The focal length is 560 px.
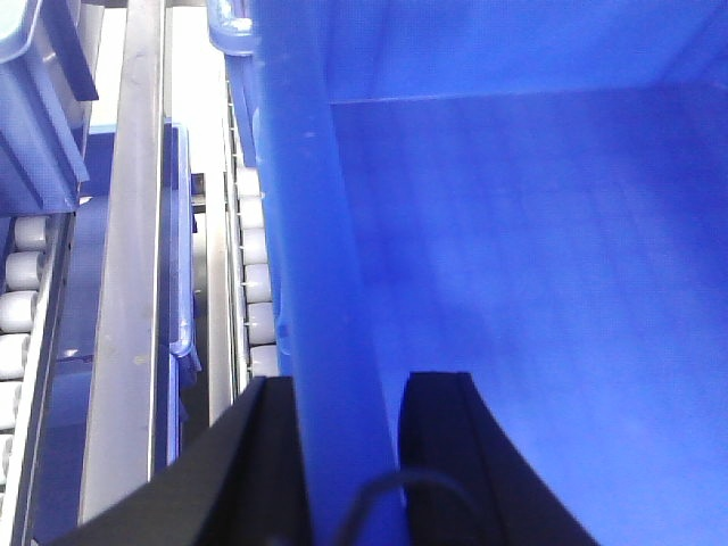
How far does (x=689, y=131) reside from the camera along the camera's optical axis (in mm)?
342

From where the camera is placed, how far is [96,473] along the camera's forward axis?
322 millimetres

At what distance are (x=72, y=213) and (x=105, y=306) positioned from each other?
0.143m

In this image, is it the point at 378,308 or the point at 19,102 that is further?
the point at 19,102

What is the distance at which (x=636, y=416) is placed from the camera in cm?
27.2

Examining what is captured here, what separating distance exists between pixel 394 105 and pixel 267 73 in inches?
7.21

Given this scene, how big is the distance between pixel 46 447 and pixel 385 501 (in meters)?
0.369

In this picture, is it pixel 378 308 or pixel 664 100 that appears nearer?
pixel 378 308

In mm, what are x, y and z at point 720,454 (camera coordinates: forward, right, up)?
(267, 175, -98)

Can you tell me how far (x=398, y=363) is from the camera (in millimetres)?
269

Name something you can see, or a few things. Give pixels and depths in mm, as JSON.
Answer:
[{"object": "bin", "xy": [512, 286], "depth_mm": 293}, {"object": "grey metal rail", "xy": [126, 286], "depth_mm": 392}]

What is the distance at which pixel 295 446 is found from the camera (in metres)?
0.094

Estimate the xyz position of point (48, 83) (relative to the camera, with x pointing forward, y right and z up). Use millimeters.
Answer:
(372, -200, 109)

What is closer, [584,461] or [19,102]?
[584,461]

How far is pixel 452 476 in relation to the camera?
0.081 metres

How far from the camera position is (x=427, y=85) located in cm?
32.4

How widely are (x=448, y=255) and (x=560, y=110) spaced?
0.123 m

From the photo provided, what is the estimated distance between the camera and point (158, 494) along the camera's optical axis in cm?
7.5
